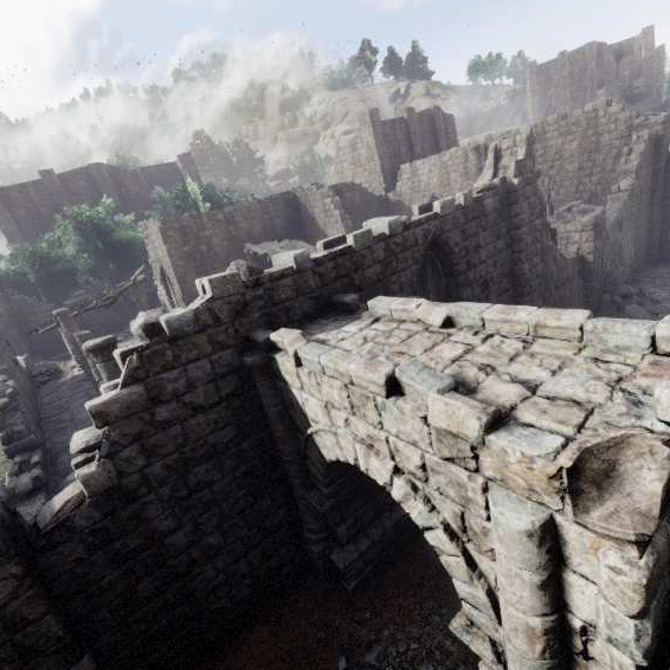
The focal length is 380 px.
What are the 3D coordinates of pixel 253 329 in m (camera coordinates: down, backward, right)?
(-0.09, -6.53, -1.37)

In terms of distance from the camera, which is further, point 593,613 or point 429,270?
point 429,270

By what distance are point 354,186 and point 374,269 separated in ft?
88.4

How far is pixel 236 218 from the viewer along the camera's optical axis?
26.5m

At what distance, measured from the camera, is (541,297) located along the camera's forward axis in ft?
41.2

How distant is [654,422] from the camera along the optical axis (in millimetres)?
2548

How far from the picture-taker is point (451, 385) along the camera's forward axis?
3.40 metres

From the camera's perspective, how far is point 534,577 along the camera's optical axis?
2793 millimetres

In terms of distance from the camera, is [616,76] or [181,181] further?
[616,76]

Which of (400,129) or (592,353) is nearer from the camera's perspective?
(592,353)

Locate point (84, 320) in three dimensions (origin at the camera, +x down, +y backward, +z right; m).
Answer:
(-1.11, -29.89, -19.23)

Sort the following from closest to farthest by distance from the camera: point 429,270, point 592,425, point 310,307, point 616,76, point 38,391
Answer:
point 592,425 < point 310,307 < point 429,270 < point 38,391 < point 616,76

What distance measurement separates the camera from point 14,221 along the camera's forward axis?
122 ft

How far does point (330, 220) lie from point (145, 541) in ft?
78.1

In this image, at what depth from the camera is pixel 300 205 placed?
28843 mm

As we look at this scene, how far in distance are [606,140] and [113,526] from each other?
27691 millimetres

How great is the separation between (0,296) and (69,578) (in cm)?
2928

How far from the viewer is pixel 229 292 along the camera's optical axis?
6190 mm

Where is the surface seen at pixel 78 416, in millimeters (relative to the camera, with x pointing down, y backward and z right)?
(3243, -15362, -10173)

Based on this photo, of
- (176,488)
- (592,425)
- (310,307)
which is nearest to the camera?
(592,425)

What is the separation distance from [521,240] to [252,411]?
943cm

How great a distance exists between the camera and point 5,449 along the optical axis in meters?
11.4

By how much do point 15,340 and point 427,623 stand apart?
102 ft
